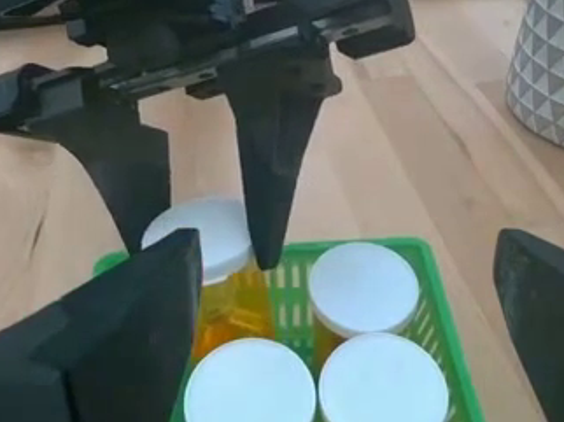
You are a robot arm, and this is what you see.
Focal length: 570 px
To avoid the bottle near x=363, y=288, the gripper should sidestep left.
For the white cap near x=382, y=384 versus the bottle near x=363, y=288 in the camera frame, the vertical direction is down.
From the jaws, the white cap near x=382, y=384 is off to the right as seen in the photo.
